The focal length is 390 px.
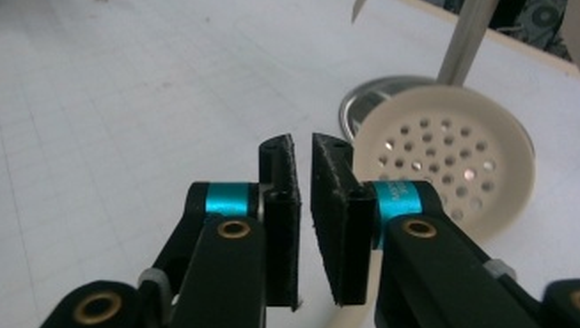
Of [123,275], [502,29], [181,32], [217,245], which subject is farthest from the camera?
[502,29]

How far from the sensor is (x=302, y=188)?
261 mm

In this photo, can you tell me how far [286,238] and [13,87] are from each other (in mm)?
360

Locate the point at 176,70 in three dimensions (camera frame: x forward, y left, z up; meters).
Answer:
(0.361, 0.109, 0.090)

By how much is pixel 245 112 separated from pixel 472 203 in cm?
18.0

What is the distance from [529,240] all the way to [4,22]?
1.803ft

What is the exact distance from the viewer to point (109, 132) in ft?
0.950

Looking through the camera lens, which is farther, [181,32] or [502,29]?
[502,29]

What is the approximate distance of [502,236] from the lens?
24.4 centimetres

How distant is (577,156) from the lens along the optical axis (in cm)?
30.4

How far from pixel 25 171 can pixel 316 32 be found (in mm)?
319

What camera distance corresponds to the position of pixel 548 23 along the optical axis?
4.938ft

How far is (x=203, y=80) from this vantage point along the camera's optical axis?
35.0cm

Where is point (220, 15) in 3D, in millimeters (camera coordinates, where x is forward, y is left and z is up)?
(458, 85, 181)

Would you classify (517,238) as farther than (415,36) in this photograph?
No

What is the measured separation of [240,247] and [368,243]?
0.027 m

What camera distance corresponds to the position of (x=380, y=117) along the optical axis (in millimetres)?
255

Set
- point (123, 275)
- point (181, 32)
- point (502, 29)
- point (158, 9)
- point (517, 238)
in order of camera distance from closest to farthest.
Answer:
point (123, 275)
point (517, 238)
point (181, 32)
point (158, 9)
point (502, 29)

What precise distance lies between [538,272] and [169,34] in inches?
15.34

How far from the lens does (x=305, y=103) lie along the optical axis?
0.332m

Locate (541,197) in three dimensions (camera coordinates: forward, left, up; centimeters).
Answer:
(27.0, -16.8, -2.2)

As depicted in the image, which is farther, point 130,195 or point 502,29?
point 502,29

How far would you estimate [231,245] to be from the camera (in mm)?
61
